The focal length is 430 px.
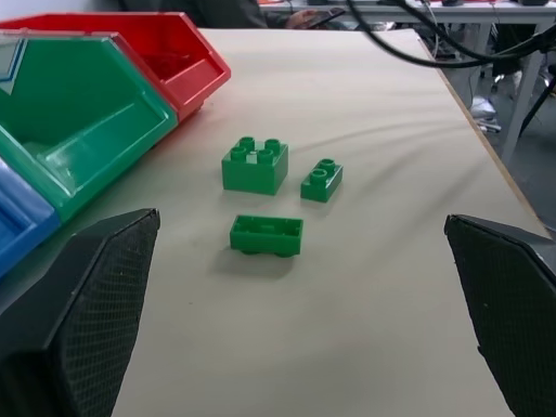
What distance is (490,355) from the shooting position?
0.269ft

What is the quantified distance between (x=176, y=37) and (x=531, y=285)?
375 millimetres

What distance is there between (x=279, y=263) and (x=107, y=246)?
13.2cm

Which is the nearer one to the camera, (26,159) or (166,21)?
(26,159)

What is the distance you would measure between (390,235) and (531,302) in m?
0.15

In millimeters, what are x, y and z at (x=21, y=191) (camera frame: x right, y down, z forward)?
(-105, -7, 171)

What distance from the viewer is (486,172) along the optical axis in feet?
0.93

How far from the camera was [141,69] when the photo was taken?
0.916 ft

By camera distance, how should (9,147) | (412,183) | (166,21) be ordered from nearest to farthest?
(9,147), (412,183), (166,21)

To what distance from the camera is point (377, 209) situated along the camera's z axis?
243 mm

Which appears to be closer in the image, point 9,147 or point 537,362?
point 537,362

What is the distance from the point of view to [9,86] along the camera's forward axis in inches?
11.36

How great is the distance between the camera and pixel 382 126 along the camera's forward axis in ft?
1.16

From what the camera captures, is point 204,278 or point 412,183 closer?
point 204,278

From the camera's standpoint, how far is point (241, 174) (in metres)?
0.26

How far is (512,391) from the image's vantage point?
0.07 meters

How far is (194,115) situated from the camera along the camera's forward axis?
1.238 feet

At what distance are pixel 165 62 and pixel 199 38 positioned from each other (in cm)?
3.9

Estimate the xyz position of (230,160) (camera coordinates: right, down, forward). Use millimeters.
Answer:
(-29, -29, 255)

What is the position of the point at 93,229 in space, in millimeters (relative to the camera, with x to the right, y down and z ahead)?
(-35, 4, 80)

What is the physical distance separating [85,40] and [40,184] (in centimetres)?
12.9

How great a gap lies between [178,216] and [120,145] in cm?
5.1

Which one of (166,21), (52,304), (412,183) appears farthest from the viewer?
(166,21)
